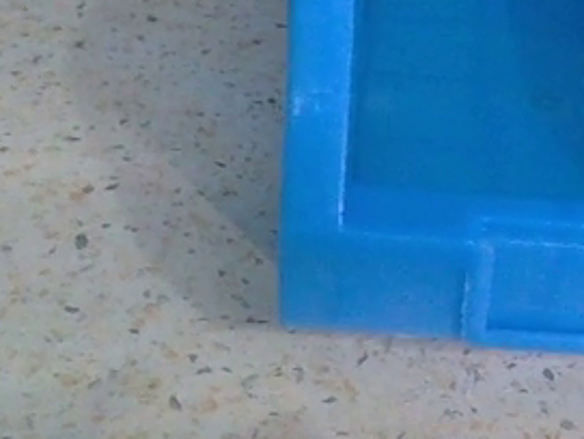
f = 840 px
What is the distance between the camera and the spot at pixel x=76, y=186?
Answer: 25 centimeters
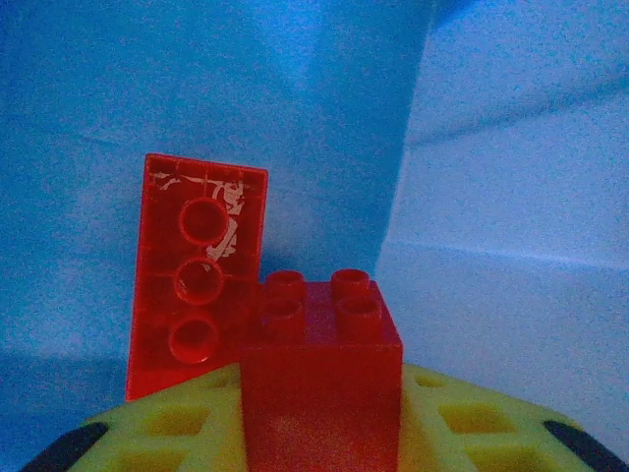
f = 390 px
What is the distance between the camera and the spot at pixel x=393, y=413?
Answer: 8 centimeters
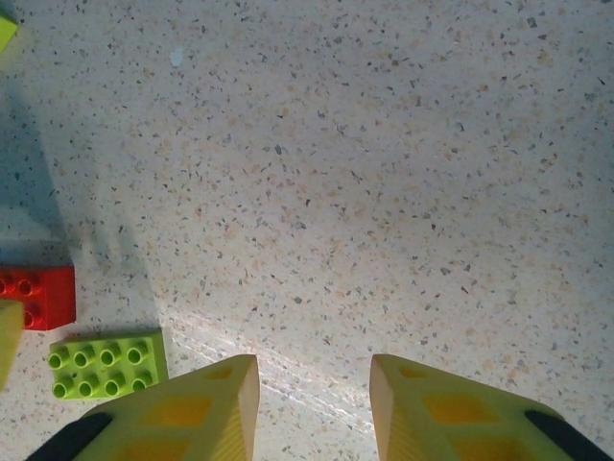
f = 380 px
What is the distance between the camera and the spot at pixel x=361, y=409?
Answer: 18 centimeters
